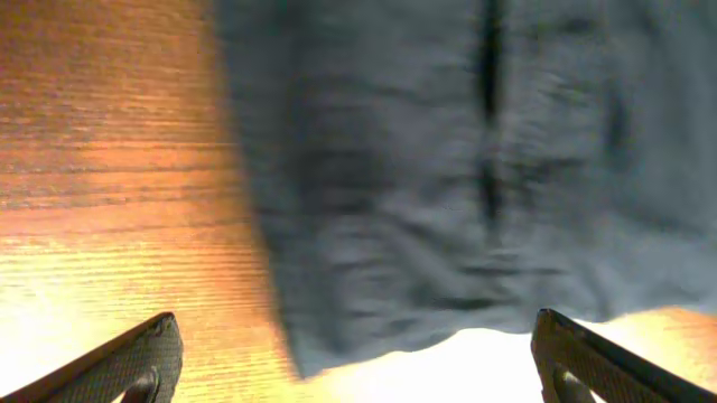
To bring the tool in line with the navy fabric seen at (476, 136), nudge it right.
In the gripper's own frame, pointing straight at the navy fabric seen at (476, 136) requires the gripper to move up.
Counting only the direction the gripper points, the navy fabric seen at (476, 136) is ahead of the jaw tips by 86 millimeters.
